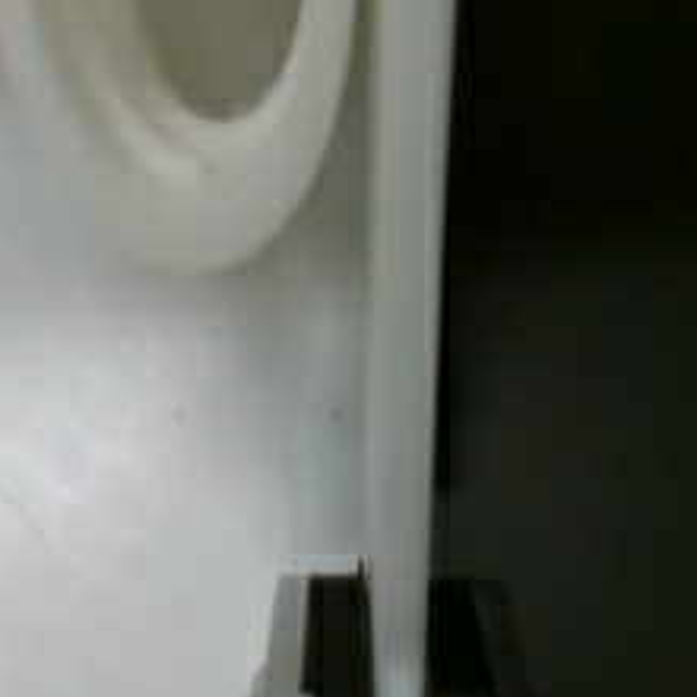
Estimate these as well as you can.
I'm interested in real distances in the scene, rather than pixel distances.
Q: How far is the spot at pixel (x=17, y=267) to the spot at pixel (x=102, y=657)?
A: Straight line: 5.0 centimetres.
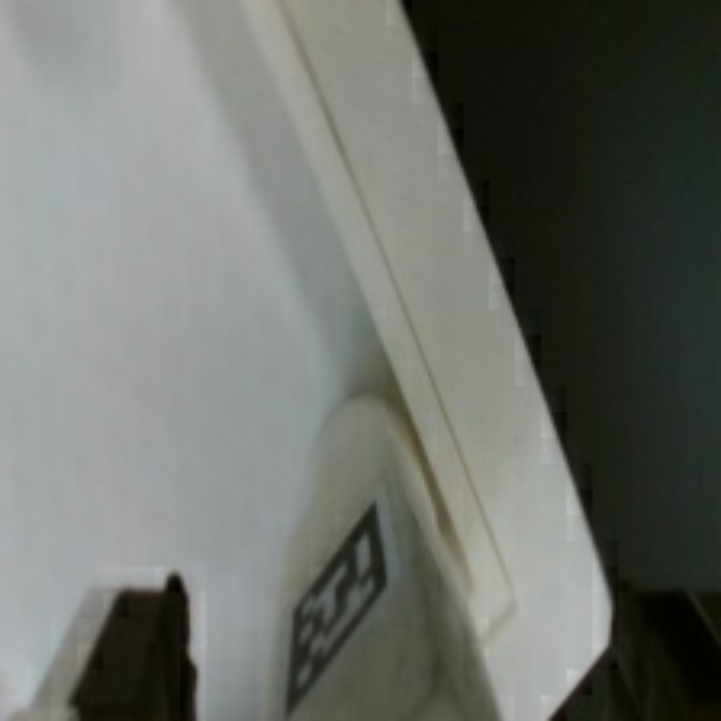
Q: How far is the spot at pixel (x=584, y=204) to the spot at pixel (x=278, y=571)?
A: Straight line: 10.7 centimetres.
